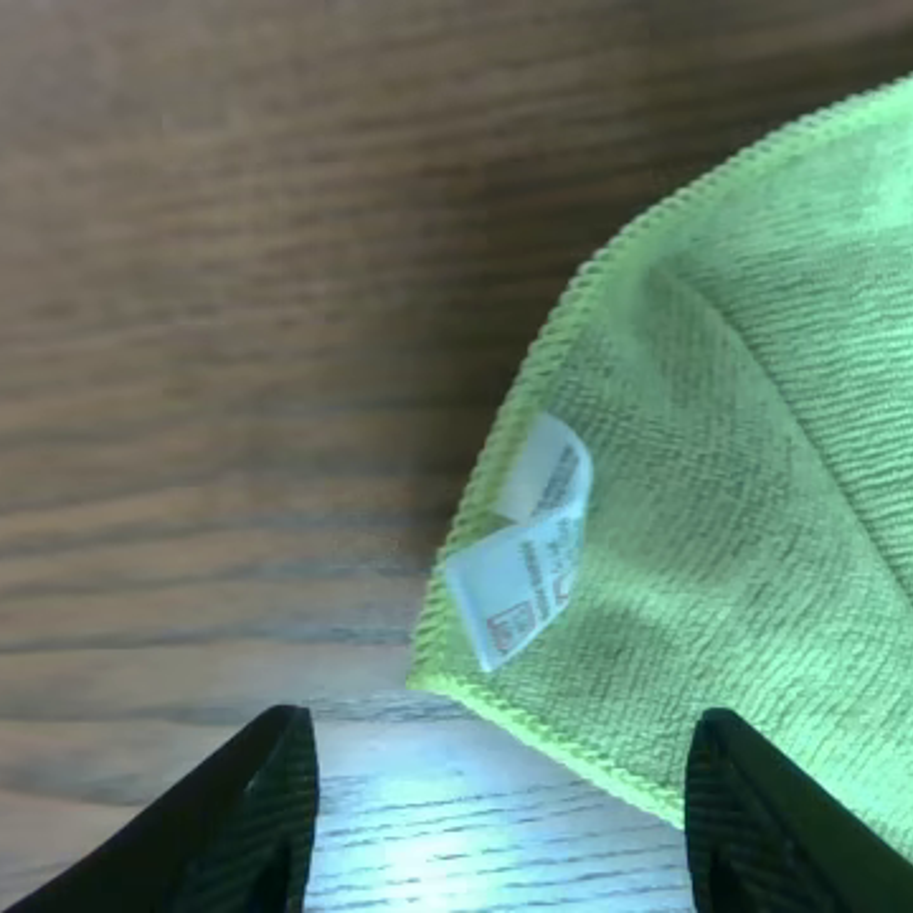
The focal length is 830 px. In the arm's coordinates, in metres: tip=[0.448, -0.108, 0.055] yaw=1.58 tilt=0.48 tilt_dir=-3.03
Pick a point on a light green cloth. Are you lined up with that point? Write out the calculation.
Light green cloth: at (911, 366)
Spot straight below the gripper: (501, 659)
Offset right in the picture ≈ 0.073 m
Offset up in the picture ≈ 0.052 m
Picture right, in the arm's axes = (cos(yaw), sin(yaw)) = (cos(1.58), sin(1.58)) = (-0.009, 1.000)
Picture up, in the arm's axes = (-sin(yaw), cos(yaw)) = (-1.000, -0.009)
Move = offset right · picture right + offset up · picture up = 0.073 · (-0.009, 1.000) + 0.052 · (-1.000, -0.009) = (-0.053, 0.073) m
New position = tip + move = (0.448, -0.108) + (-0.053, 0.073) = (0.395, -0.035) m
Distance to move = √((-0.053)² + 0.073²) = 0.090 m
Lined up (within 0.02 m)? 0.090 ≥ 0.02, so no
